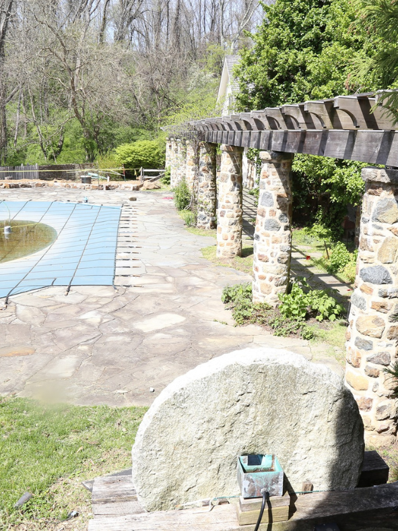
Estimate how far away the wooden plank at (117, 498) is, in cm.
253.5
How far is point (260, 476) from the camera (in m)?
2.410
